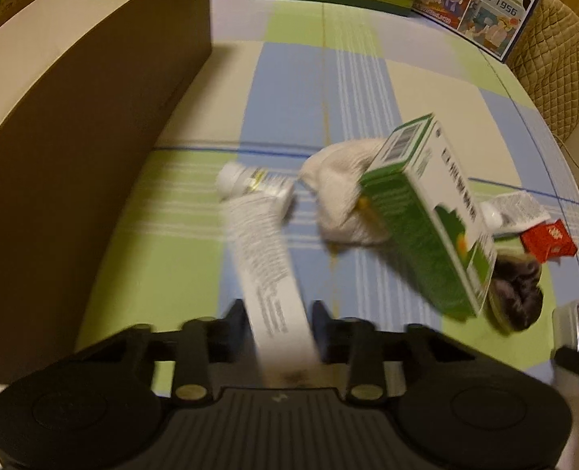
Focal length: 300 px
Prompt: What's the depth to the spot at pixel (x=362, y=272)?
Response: around 18.6 centimetres

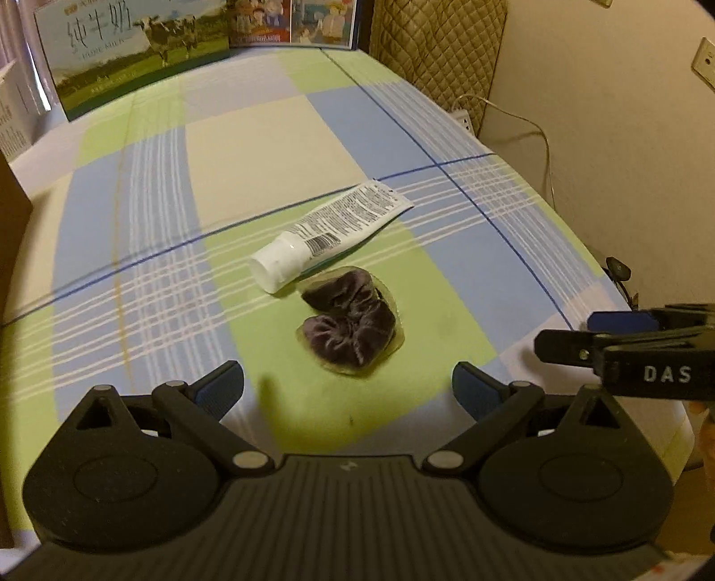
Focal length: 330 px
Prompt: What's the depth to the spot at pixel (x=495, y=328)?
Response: around 20.9 centimetres

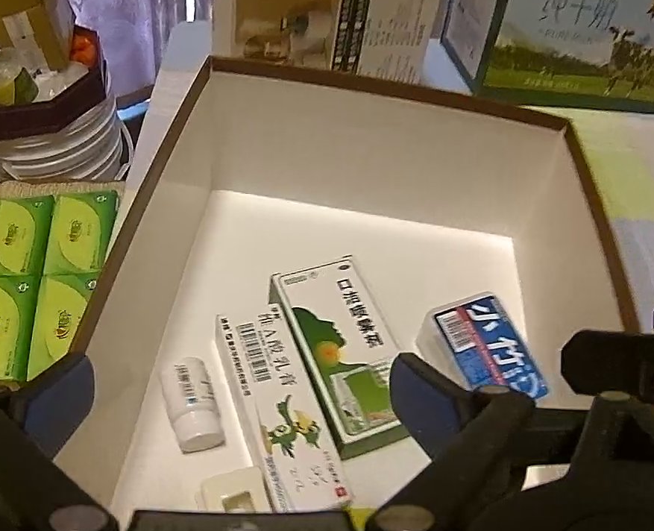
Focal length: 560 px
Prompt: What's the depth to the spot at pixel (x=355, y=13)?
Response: around 42.2 centimetres

